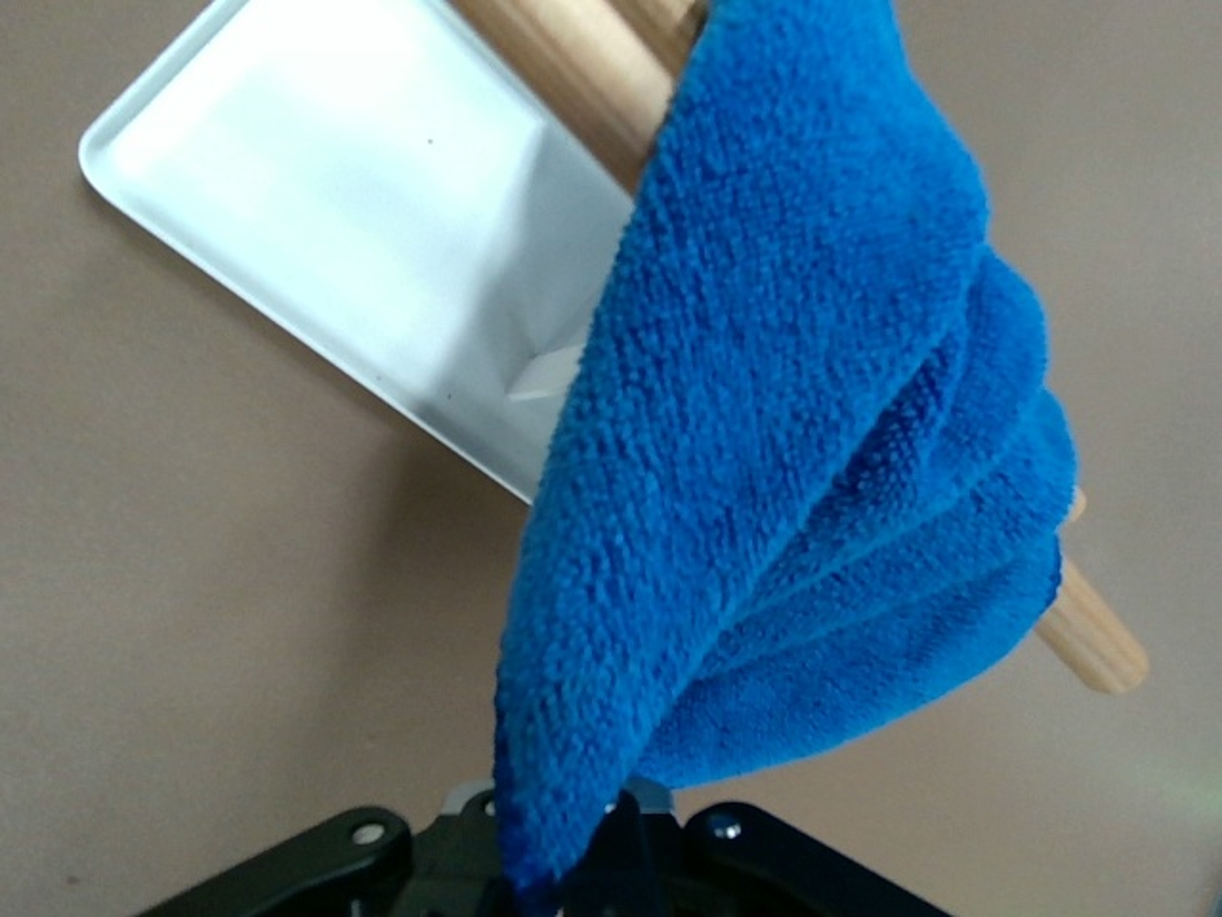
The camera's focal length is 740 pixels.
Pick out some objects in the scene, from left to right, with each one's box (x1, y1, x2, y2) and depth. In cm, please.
1. white plastic tray: [80, 0, 630, 501], 20.4 cm
2. wooden stick: [451, 0, 1149, 693], 9.3 cm

